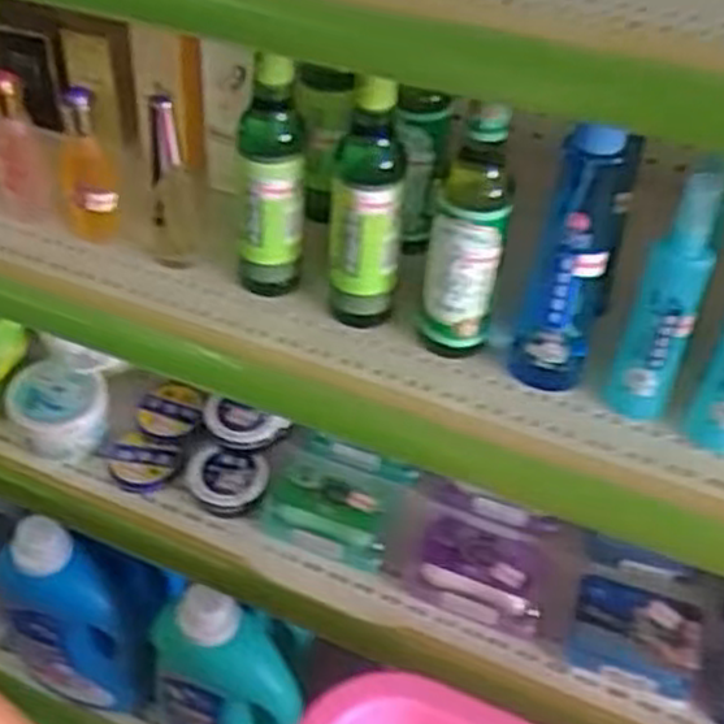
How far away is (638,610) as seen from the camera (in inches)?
33.06

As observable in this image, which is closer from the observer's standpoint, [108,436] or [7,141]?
[7,141]

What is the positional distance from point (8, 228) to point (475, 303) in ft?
1.316

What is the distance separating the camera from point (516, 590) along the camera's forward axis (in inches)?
33.06

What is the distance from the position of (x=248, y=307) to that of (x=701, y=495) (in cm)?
33.7

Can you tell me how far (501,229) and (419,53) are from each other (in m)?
0.191

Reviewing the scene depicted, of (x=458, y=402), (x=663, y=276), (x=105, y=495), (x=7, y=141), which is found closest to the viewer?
(x=663, y=276)

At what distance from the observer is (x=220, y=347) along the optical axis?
0.697 m

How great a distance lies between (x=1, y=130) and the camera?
74.1 centimetres

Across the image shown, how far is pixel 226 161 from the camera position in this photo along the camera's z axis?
2.703 ft

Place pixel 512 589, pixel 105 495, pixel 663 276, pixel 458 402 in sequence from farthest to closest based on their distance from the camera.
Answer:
pixel 105 495
pixel 512 589
pixel 458 402
pixel 663 276

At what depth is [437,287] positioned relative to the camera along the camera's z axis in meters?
0.654

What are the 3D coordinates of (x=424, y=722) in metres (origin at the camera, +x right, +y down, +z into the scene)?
(0.035, 0.209, 0.583)

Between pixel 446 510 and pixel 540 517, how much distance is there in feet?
0.289

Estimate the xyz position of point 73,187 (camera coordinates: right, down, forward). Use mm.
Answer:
(-229, -138, 745)

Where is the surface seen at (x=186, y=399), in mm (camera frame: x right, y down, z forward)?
(-183, 39, 1000)

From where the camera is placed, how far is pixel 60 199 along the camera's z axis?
770mm

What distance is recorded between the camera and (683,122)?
433 mm

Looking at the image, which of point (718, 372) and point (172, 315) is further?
point (172, 315)

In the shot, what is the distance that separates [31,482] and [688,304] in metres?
0.664

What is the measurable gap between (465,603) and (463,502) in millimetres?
124

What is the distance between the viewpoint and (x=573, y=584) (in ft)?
2.836

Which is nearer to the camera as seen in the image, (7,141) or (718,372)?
(718,372)
